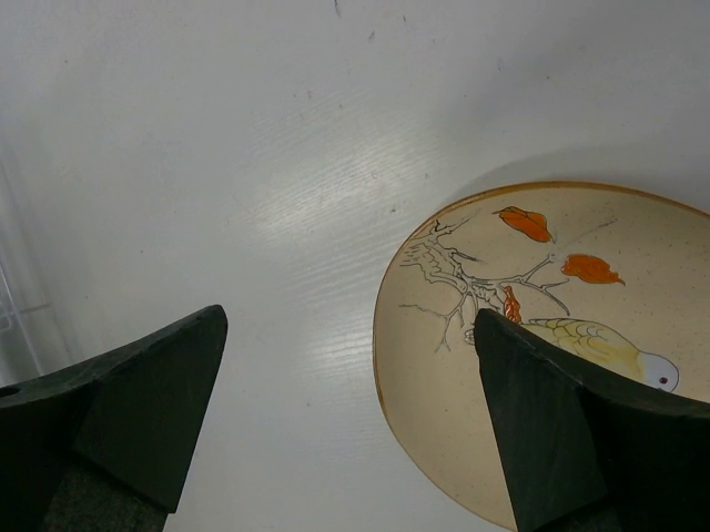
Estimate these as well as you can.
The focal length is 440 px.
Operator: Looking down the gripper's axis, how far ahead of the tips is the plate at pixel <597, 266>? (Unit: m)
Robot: About 0.06 m along the axis.
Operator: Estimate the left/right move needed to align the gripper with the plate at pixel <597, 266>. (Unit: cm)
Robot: That's 12 cm right.
